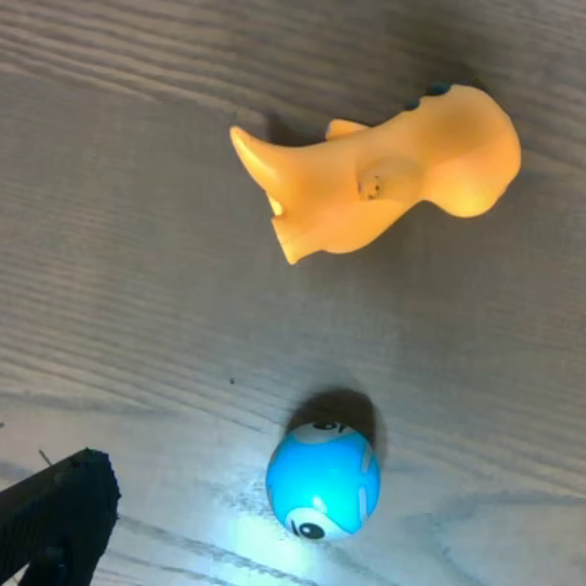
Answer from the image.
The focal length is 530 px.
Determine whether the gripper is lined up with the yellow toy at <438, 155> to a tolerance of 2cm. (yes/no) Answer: no
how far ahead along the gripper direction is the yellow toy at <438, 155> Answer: 19.5cm
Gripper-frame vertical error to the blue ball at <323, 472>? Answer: 11.5cm down
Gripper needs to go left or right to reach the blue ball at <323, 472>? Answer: left
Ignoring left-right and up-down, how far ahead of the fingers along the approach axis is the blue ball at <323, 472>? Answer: 11.8cm
